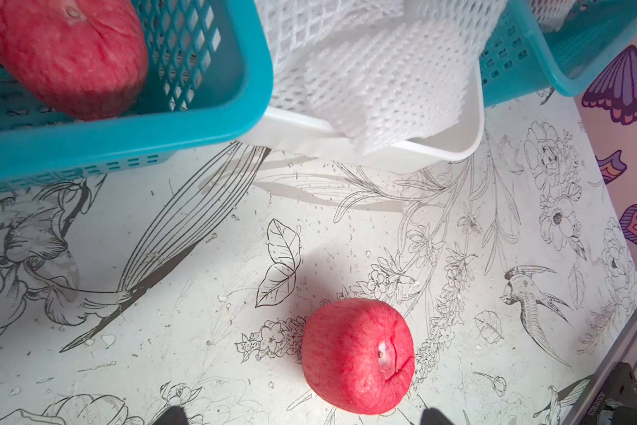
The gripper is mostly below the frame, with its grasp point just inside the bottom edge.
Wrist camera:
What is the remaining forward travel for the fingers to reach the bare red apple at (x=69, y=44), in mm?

Looks like 100 mm.

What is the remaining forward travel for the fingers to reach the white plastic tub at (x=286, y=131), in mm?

Looks like 149 mm.

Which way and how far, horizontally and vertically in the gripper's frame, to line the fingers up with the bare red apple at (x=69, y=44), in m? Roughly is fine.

Shift 0.11 m to the left and 0.11 m up.

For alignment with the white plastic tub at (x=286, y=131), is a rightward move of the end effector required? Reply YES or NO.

NO.

